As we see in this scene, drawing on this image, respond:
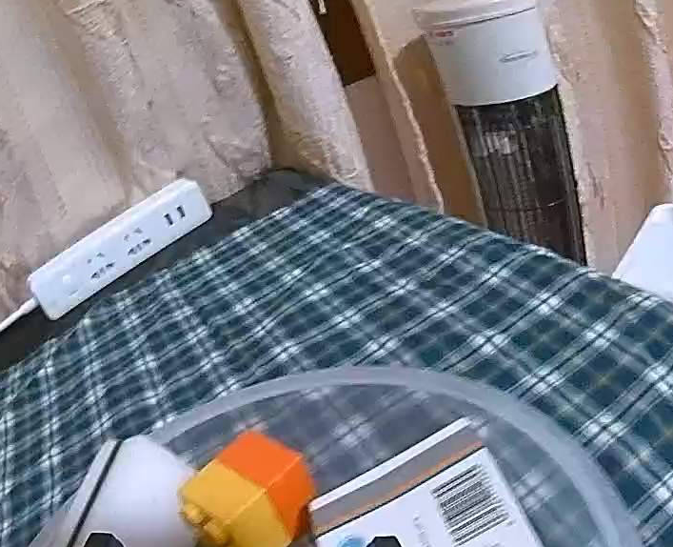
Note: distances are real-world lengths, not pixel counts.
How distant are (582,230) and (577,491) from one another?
0.529 metres

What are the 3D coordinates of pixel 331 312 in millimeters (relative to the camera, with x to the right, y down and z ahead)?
(-3, 22, 333)

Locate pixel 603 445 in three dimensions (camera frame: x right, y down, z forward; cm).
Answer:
(10.0, 5.7, 19.4)

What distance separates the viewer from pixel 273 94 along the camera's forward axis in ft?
1.757

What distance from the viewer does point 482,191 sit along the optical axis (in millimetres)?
612

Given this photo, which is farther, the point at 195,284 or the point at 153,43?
the point at 153,43

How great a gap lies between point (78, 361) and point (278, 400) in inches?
9.08

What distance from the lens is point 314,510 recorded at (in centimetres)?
18.1

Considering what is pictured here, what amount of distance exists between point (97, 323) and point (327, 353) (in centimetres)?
23.5

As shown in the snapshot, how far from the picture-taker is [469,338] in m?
0.272

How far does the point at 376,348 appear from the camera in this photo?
289mm

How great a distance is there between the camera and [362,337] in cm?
30.1

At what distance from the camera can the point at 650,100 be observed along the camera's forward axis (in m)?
0.706

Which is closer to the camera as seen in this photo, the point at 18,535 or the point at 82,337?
the point at 18,535

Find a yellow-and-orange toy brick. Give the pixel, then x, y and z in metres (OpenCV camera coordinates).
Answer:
[253,507], at (-0.027, 0.079, 0.186)

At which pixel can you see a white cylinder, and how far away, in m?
(148, 521), 0.186 m

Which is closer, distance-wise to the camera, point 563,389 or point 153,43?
point 563,389

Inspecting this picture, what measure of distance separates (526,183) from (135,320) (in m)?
0.412

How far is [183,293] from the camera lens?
17.06 inches
